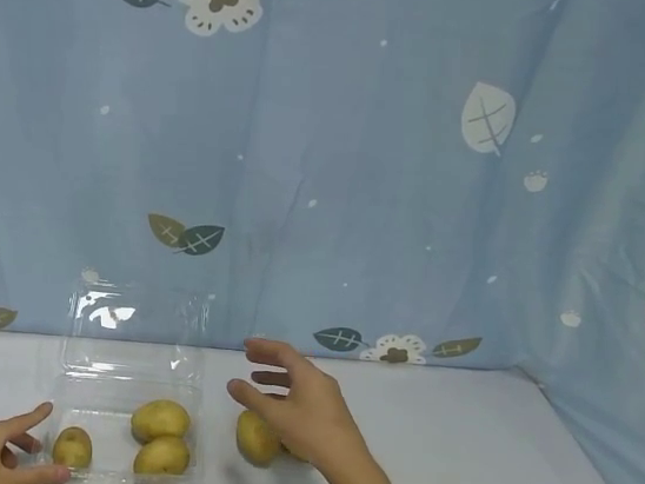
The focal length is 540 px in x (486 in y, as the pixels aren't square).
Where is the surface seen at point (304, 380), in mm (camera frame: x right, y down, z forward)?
(-16, 134, 483)

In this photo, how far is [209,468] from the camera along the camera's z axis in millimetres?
564

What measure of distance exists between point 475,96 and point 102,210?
0.392 m

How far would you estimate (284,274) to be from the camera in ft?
2.236

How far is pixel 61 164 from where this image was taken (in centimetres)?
52.0

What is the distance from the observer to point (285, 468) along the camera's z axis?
0.594 m

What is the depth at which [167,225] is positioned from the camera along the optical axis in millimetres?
603

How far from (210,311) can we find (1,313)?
0.890ft

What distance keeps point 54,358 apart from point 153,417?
168mm

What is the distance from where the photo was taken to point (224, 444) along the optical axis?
592 millimetres

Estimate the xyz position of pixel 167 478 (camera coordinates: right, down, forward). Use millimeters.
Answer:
(-148, 261, 507)

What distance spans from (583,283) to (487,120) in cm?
29.0

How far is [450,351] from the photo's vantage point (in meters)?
0.831

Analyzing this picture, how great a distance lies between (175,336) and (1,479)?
315 millimetres

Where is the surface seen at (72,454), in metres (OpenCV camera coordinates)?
(-0.241, 0.235, 0.486)

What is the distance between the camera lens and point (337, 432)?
0.449 metres

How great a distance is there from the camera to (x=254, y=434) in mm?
591
